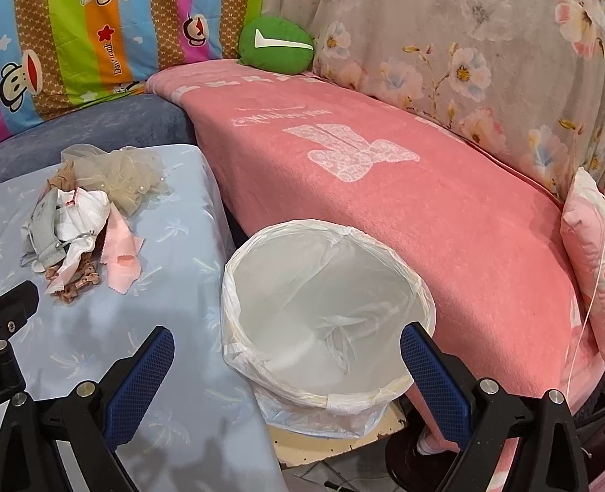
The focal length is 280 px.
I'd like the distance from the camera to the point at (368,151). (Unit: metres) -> 0.551
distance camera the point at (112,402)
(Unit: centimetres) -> 5.7
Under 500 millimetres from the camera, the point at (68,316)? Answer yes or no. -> Yes.
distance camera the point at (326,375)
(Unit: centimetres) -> 48.5
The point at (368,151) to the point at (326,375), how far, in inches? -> 17.8
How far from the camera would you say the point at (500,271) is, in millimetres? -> 350
